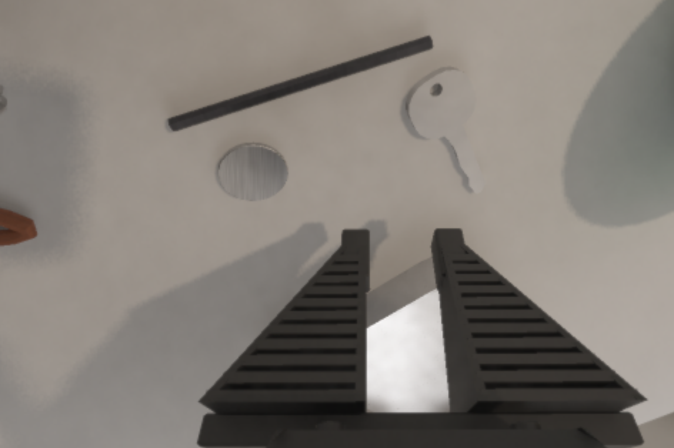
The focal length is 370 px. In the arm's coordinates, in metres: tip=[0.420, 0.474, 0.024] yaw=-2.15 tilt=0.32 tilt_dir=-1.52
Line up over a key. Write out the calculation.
Key: pixel (447, 116)
Spot straight below the gripper: (380, 196)
Error right in the picture ≈ 0.020 m
Error up in the picture ≈ 0.030 m
Picture right, in the arm's axes = (cos(yaw), sin(yaw)) = (cos(-2.15), sin(-2.15)) = (-0.547, -0.837)
Picture up, in the arm's axes = (-sin(yaw), cos(yaw)) = (0.837, -0.547)
Move = error right × picture right + error up × picture up = 0.020 × (-0.547, -0.837) + 0.030 × (0.837, -0.547) = (0.014, -0.033) m
Target = tip + move = (0.420, 0.474) + (0.014, -0.033) = (0.434, 0.441) m
Distance to move = √(0.014² + (-0.033)²) = 0.036 m
Lined up before the move (within 0.02 m)? 0.036 ≥ 0.02, so no
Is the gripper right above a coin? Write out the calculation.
Coin: pixel (253, 171)
Spot straight below the gripper: (380, 196)
Error right in the picture ≈ -0.041 m
Error up in the picture ≈ 0.020 m
Picture right, in the arm's axes = (cos(yaw), sin(yaw)) = (cos(-2.15), sin(-2.15)) = (-0.547, -0.837)
Picture up, in the arm's axes = (-sin(yaw), cos(yaw)) = (0.837, -0.547)
Move = error right × picture right + error up × picture up = -0.041 × (-0.547, -0.837) + 0.020 × (0.837, -0.547) = (0.039, 0.023) m
Target = tip + move = (0.420, 0.474) + (0.039, 0.023) = (0.459, 0.497) m
Distance to move = √(0.039² + 0.023²) = 0.045 m
Lined up (within 0.02 m)? 0.045 ≥ 0.02, so no
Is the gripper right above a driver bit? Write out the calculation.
Driver bit: pixel (300, 83)
Spot straight below the gripper: (380, 196)
Error right in the picture ≈ -0.024 m
Error up in the picture ≈ 0.045 m
Picture right, in the arm's axes = (cos(yaw), sin(yaw)) = (cos(-2.15), sin(-2.15)) = (-0.547, -0.837)
Picture up, in the arm's axes = (-sin(yaw), cos(yaw)) = (0.837, -0.547)
Move = error right × picture right + error up × picture up = -0.024 × (-0.547, -0.837) + 0.045 × (0.837, -0.547) = (0.051, -0.005) m
Target = tip + move = (0.420, 0.474) + (0.051, -0.005) = (0.471, 0.469) m
Distance to move = √(0.051² + (-0.005)²) = 0.051 m
Lined up (within 0.02 m)? 0.051 ≥ 0.02, so no
